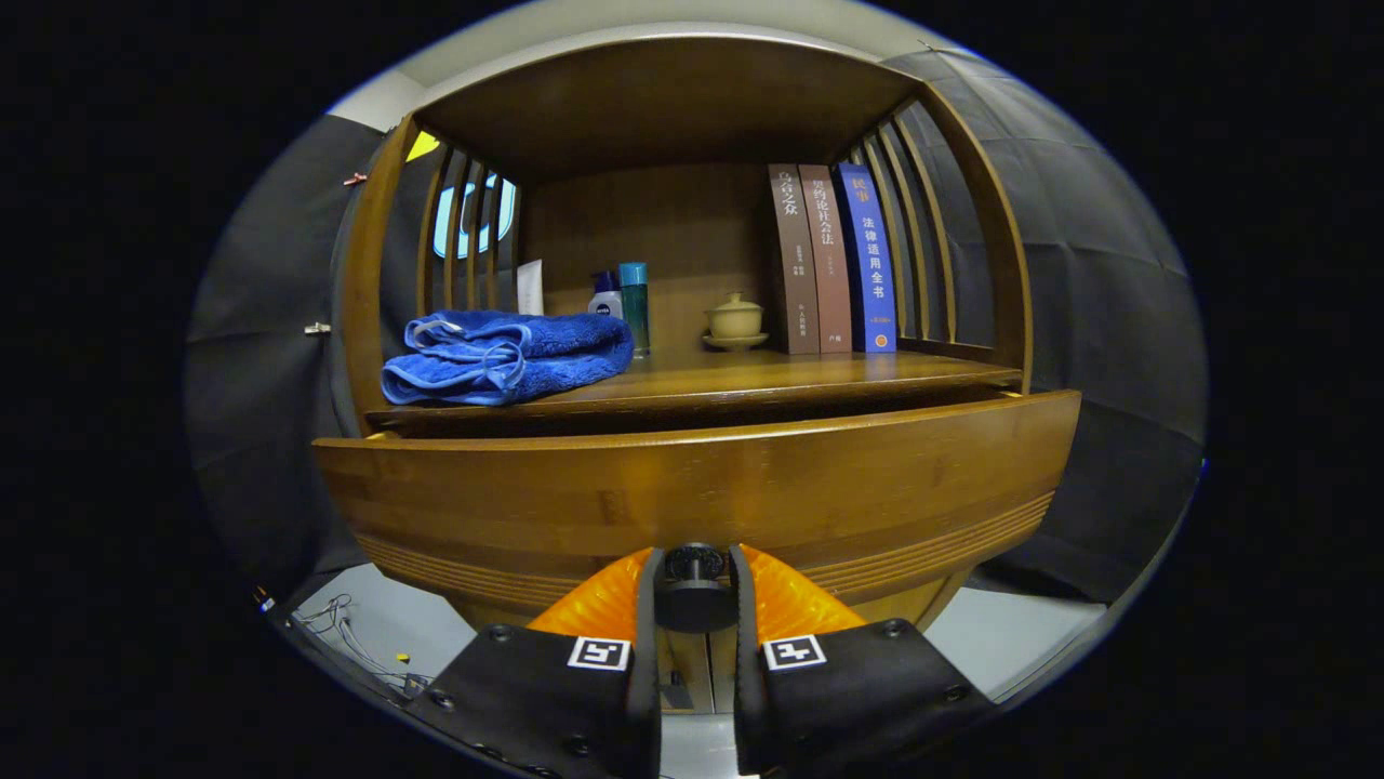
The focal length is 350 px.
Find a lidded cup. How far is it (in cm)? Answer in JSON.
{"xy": [735, 321], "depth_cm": 44.0}
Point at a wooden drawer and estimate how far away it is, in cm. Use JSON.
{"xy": [692, 492], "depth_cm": 13.5}
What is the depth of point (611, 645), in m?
0.062
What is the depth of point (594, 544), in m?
0.139
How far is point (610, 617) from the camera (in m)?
0.082
